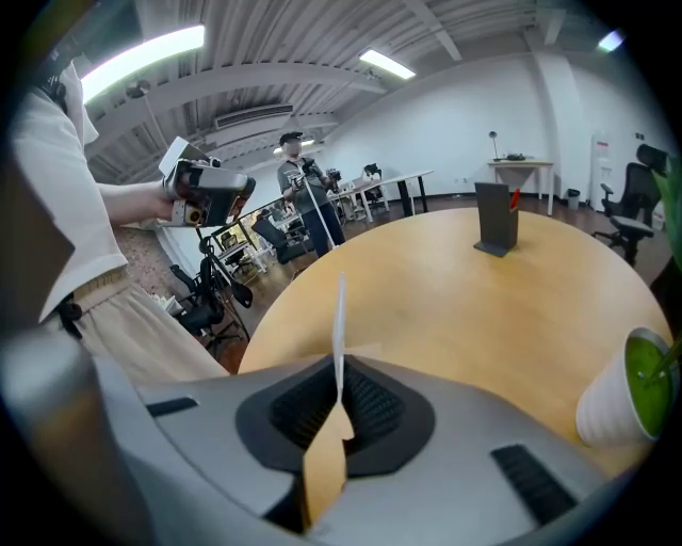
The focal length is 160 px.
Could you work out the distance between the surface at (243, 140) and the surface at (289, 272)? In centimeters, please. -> 298.1
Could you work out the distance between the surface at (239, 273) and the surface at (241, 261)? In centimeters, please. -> 35.9
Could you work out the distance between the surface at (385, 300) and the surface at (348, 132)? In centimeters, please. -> 512.9
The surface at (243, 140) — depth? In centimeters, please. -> 250.7
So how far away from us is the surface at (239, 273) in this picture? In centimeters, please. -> 436.9
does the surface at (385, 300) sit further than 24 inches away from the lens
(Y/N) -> N
